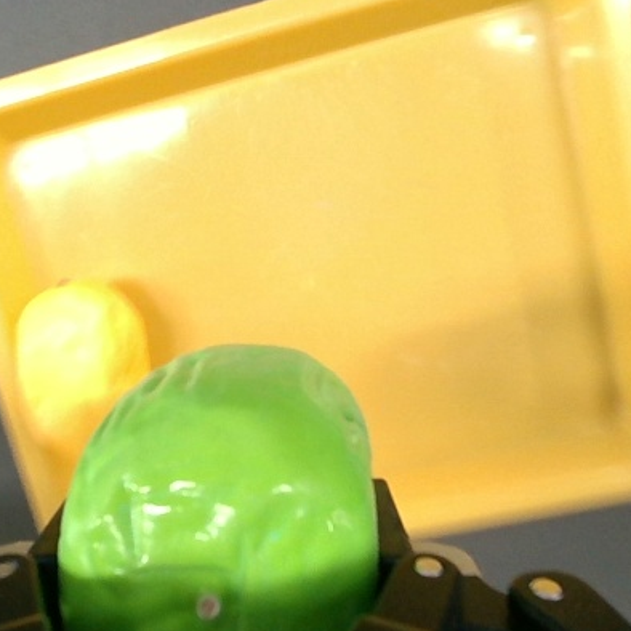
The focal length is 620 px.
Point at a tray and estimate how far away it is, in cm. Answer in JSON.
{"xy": [393, 170], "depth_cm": 30.1}
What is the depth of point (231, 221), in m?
0.311
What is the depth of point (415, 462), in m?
0.322
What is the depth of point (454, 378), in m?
0.314
